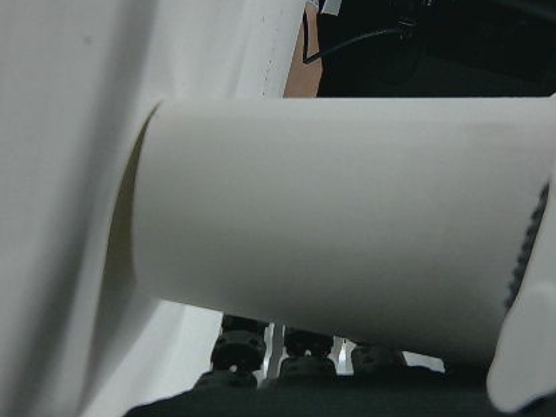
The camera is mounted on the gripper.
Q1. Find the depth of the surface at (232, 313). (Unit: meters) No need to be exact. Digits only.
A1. 0.15

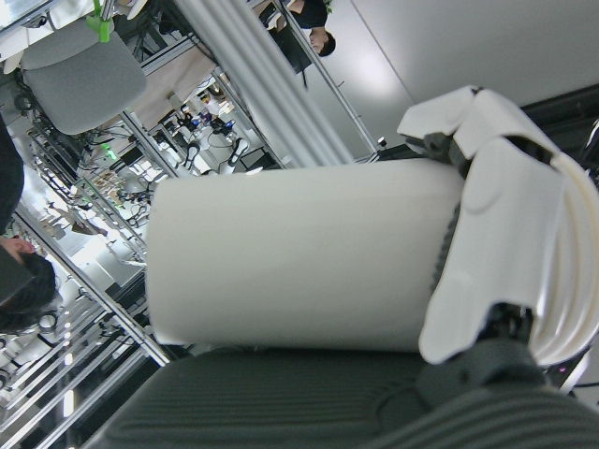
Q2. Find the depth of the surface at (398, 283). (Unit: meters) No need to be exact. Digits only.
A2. 0.10

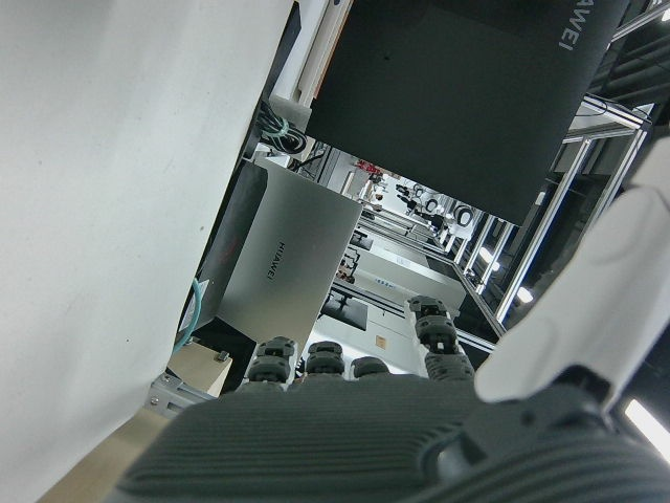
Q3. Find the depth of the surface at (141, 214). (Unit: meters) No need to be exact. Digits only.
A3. 0.34

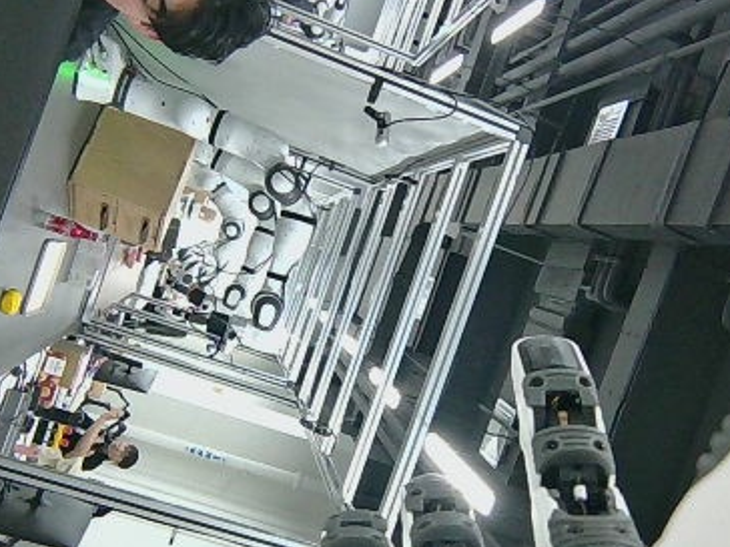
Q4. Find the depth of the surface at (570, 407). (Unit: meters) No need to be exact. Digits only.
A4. 0.21

